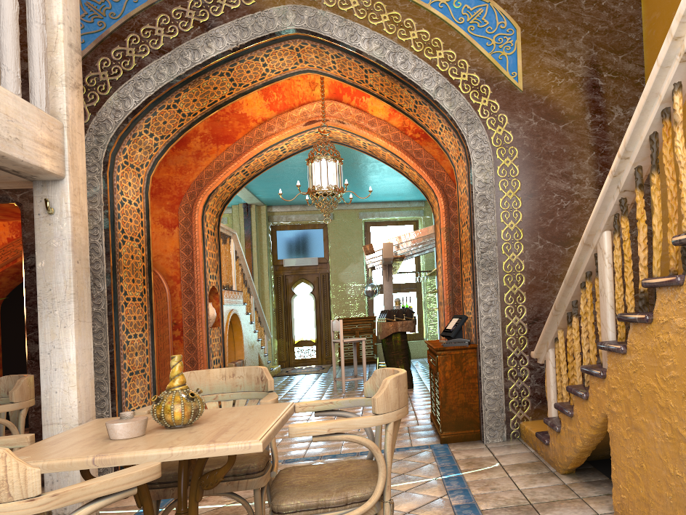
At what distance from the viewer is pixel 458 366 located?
6508 mm

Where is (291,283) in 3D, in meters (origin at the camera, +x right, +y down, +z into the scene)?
(-1.34, 0.73, 17.89)

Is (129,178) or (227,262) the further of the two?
(227,262)

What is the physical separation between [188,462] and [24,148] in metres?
2.12

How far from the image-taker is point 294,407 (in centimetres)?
354

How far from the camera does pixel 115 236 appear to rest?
6.89m

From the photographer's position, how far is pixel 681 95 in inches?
113

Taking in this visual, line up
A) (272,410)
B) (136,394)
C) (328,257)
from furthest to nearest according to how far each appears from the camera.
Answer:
(328,257), (136,394), (272,410)

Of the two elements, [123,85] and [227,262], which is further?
[227,262]

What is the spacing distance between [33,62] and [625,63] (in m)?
5.49

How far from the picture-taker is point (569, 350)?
15.5 feet

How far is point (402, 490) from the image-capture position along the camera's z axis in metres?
4.97

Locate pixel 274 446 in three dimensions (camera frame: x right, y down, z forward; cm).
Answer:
(-41, 121, 409)

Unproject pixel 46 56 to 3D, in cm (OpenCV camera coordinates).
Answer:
(-182, -124, 449)

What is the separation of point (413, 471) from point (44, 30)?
14.0 feet

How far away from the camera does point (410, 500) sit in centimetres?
467

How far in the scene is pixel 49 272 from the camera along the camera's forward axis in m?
4.55

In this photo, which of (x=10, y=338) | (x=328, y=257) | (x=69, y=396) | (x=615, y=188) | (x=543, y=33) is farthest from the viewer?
(x=328, y=257)

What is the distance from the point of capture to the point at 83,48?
689 centimetres

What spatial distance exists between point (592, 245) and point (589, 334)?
2.21 ft

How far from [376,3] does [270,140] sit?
11.6 feet

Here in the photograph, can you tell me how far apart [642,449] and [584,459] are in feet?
5.07
